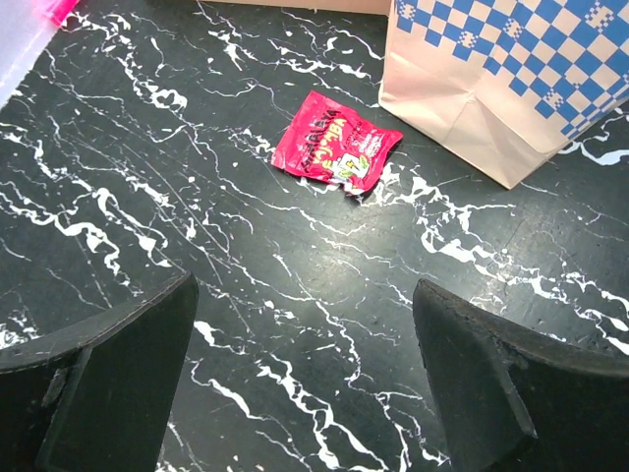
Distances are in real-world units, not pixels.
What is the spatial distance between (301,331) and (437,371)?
0.25m

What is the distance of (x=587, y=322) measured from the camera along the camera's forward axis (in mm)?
331

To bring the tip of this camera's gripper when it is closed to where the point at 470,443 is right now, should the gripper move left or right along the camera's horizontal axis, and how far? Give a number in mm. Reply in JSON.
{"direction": "right", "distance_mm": 43}

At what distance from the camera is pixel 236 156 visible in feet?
1.31

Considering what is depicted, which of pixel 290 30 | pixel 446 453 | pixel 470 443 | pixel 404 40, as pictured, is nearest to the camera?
pixel 470 443

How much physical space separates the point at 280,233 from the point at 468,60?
8.46 inches

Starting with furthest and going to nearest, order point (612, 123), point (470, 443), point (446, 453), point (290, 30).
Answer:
point (290, 30) → point (612, 123) → point (446, 453) → point (470, 443)

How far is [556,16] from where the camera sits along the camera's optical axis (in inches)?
8.08

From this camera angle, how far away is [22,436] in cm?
6.2

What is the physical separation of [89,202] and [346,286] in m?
0.29

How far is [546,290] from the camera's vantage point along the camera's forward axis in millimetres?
339

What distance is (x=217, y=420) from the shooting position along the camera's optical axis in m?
0.36

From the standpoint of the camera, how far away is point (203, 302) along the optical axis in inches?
14.90

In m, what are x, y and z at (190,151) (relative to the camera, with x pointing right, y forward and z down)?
(-0.123, 0.406, -0.091)

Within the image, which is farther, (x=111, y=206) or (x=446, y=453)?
(x=111, y=206)

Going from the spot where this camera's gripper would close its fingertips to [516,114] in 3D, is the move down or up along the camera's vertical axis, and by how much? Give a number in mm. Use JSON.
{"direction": "up", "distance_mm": 109}

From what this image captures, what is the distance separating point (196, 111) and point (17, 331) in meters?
0.30

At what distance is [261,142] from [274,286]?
148 millimetres

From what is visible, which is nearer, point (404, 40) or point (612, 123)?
point (404, 40)

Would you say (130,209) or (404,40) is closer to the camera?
(404,40)

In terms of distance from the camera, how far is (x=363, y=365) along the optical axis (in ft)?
1.15

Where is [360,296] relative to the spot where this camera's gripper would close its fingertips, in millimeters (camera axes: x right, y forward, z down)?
(51, 211, 35)

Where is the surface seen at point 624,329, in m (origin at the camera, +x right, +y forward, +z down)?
(0.272, 0.326, 0.078)

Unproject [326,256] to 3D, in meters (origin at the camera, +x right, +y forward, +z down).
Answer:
(0.019, 0.370, 0.017)

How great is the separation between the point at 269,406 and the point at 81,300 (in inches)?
8.79

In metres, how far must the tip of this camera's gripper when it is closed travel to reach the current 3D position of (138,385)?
0.07

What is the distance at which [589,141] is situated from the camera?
1.162ft
